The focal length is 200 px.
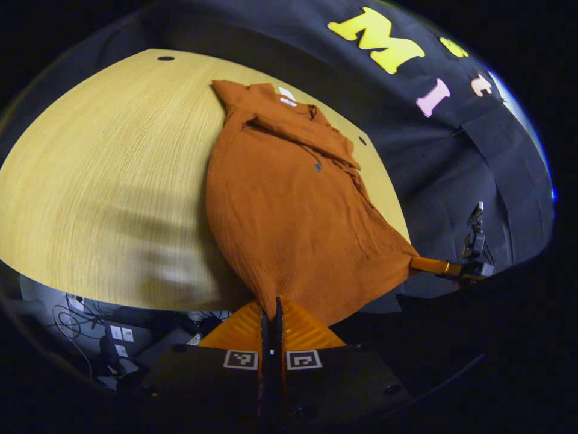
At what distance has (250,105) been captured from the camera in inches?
12.48

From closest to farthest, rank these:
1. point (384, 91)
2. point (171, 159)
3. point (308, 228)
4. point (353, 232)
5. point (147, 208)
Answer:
point (147, 208)
point (171, 159)
point (308, 228)
point (353, 232)
point (384, 91)

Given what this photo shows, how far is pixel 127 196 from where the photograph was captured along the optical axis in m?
0.16

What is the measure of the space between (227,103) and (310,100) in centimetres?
45.0

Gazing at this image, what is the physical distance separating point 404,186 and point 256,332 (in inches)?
48.84

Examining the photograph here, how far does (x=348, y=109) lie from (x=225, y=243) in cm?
82.5

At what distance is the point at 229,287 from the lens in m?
0.20

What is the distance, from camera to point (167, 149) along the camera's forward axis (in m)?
0.21

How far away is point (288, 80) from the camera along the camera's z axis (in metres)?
0.54

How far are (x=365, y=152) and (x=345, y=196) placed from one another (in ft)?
1.52

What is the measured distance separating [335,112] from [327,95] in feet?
0.35

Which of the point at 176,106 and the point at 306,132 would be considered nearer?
the point at 176,106

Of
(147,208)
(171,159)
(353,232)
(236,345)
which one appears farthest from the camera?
(353,232)

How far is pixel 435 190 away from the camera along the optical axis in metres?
0.97

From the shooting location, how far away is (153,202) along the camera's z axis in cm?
17.7

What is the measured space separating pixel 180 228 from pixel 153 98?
10.93 inches

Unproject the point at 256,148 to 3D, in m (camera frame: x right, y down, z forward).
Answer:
(-0.050, -0.124, 0.285)

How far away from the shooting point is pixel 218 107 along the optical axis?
0.968ft

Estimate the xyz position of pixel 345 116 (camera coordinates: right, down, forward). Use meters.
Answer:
(0.261, -0.510, 0.733)

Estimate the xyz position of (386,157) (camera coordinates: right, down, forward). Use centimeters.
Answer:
(57.8, -39.4, 98.0)

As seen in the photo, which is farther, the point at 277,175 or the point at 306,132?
the point at 306,132

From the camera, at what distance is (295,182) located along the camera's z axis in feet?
1.00

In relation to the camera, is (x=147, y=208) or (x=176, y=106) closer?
(x=147, y=208)
